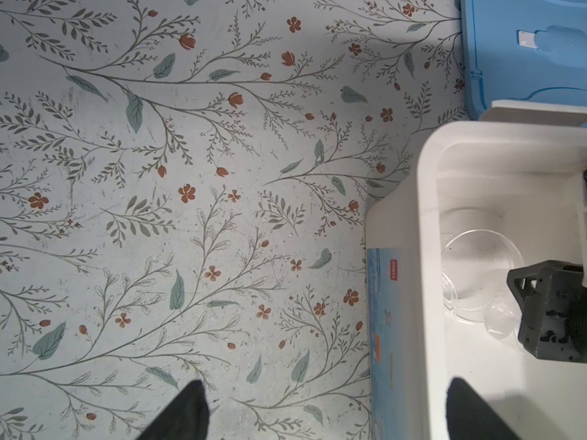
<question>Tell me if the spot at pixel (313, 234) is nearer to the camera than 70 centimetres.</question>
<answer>yes</answer>
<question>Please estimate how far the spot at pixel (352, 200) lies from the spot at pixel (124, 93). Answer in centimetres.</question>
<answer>25.3</answer>
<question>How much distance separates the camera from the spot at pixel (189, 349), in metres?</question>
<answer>0.325</answer>
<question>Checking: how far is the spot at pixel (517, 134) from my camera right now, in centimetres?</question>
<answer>19.0</answer>
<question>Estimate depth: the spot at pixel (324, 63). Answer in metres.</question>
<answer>0.365</answer>
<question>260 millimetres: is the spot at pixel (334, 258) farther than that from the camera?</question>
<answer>yes</answer>
